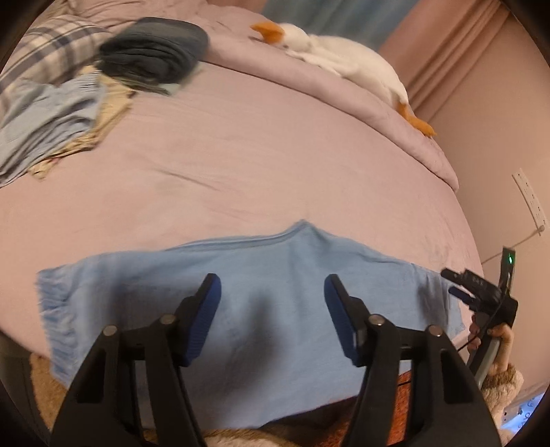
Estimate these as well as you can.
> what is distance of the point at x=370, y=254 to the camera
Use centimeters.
26.9 centimeters.
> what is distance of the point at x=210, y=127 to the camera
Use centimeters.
28.2 centimeters.
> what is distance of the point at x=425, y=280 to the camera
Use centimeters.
31.1 centimeters.
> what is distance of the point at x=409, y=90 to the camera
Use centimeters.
108.8 centimeters.
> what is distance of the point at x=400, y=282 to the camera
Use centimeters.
27.9 centimeters.
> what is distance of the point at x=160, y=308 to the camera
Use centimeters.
14.5 centimeters.
